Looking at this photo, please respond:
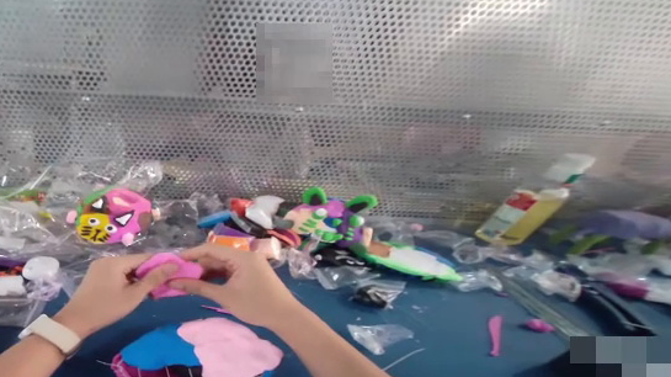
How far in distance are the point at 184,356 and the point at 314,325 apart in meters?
0.131

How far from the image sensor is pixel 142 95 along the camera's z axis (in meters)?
1.194

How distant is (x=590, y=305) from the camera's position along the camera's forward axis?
2.491 feet

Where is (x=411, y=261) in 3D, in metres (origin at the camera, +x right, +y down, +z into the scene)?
(0.117, 0.152, 0.709)

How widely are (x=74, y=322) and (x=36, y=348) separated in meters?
0.048

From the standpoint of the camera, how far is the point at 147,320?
15.86 inches

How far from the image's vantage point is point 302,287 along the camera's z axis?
1.953ft

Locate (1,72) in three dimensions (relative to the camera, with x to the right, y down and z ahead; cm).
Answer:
(-96.5, -52.3, 107.5)

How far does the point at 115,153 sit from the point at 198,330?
2.324ft

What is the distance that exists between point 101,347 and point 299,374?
0.698 ft

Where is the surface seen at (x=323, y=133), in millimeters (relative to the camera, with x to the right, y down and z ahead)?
(-40, -189, 1223)

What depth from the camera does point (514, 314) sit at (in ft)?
2.204

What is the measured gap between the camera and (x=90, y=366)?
11.79 inches

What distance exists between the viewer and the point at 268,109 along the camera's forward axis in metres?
1.243

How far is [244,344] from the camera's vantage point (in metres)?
0.355

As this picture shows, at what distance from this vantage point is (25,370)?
23.2cm

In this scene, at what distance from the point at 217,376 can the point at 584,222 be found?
2.574 feet
